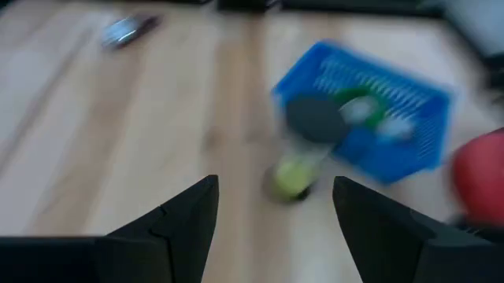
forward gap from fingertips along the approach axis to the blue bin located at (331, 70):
22.2 cm.
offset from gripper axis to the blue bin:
Right by 8.4 cm and up by 3.0 cm.
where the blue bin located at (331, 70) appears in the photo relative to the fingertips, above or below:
Above.
